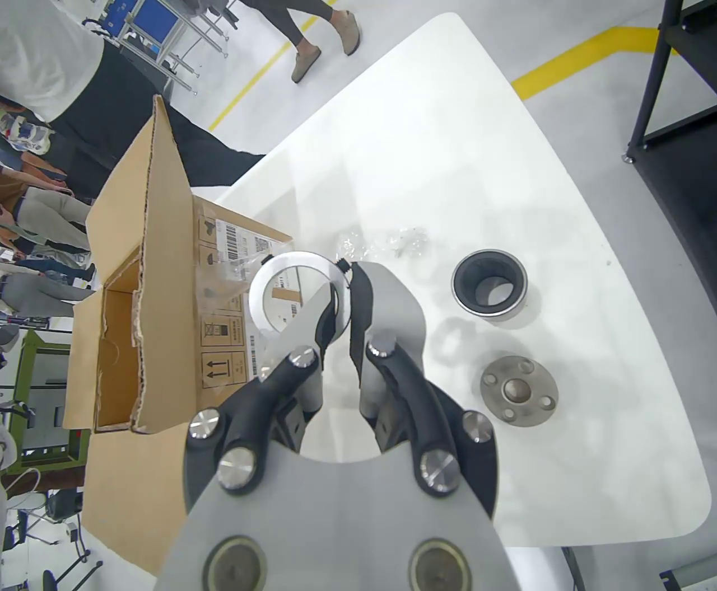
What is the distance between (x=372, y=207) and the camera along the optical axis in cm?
34.9

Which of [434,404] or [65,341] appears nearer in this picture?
[434,404]

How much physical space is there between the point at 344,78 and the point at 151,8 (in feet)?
8.59

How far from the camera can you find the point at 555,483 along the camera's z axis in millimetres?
204

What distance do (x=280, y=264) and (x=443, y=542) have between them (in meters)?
0.12

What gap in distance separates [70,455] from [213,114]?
2.71m

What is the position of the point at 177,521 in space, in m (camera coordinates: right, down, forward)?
(-0.135, 0.185, 0.196)

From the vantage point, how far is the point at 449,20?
0.33 metres

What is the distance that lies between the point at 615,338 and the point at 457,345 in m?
0.13

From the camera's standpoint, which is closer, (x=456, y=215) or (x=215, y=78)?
(x=456, y=215)

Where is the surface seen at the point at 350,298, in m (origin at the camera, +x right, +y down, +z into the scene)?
(0.000, 0.006, 0.124)

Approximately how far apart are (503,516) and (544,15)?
4.676 feet

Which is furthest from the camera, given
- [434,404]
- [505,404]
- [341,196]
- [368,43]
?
[368,43]

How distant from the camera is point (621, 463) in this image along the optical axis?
0.597 feet

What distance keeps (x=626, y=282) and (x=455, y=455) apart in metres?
0.24

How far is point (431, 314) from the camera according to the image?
28.5cm

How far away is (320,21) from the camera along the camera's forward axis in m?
1.69

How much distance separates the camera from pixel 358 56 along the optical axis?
4.555 ft

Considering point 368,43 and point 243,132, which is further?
point 243,132

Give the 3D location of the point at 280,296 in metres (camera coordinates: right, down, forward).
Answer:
(-0.091, 0.014, 0.351)

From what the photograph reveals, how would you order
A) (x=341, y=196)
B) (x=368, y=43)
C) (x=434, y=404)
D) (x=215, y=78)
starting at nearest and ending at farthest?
(x=434, y=404) → (x=341, y=196) → (x=368, y=43) → (x=215, y=78)

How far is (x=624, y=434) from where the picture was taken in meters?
0.18

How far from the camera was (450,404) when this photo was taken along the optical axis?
0.255 ft
